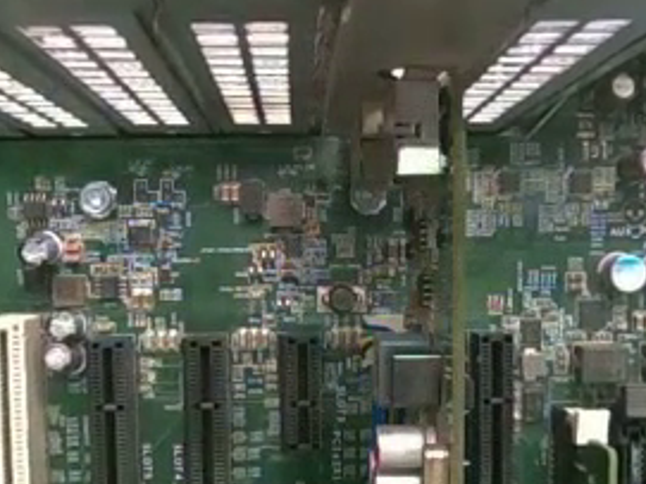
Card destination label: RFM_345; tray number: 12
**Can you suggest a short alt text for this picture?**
Inside a computer case, seen from above

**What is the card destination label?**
RFM_345

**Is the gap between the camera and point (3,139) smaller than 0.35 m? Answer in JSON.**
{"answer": true}

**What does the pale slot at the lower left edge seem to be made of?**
It looks like it's made of off-white plastic.

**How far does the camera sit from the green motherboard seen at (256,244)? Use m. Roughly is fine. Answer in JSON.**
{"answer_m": 0.21}

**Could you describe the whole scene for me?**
This is a close view of a green circuit board inside a computer case, with several long black slots and one cream-coloured slot along the lower part. An upright card is plugged in right of centre, and small chips and round capacitors are scattered over the board. Bright slotted vents run along the top.

